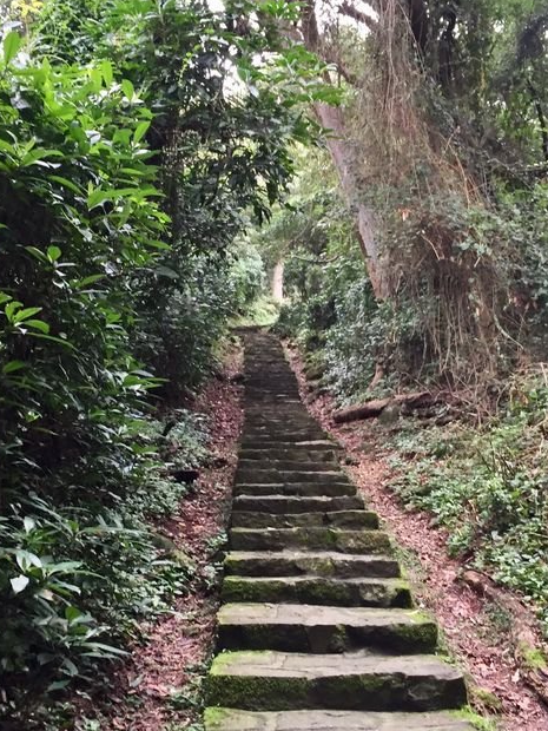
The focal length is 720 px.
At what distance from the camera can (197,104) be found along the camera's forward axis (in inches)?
220

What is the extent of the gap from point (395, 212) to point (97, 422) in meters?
5.55

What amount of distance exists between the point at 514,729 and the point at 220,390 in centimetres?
750

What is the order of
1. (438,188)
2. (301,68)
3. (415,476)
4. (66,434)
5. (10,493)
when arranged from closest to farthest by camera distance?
(10,493), (66,434), (301,68), (415,476), (438,188)

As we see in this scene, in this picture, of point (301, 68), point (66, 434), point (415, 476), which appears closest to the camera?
point (66, 434)

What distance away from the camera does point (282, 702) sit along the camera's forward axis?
3.54m

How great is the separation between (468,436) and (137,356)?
10.6ft

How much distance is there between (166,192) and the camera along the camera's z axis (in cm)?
589

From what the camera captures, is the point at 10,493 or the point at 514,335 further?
the point at 514,335

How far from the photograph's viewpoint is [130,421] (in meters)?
3.71

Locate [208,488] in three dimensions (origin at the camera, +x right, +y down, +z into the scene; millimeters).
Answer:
(-607, 1133, 6584)

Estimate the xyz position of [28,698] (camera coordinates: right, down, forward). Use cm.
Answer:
(-102, 139, 296)

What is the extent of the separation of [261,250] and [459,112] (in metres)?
8.60

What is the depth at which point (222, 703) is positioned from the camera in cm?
355

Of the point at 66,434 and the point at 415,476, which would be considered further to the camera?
the point at 415,476

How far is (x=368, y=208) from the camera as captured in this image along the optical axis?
8911mm

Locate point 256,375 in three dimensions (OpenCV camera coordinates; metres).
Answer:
(-0.30, 0.17, 11.93)

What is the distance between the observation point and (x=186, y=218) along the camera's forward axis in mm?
6430

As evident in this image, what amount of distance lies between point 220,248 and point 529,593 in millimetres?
3916

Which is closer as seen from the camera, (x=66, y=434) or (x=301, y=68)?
(x=66, y=434)

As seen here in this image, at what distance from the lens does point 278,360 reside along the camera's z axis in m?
13.4

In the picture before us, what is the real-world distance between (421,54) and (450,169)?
1.76 m

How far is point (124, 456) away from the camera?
3.89m
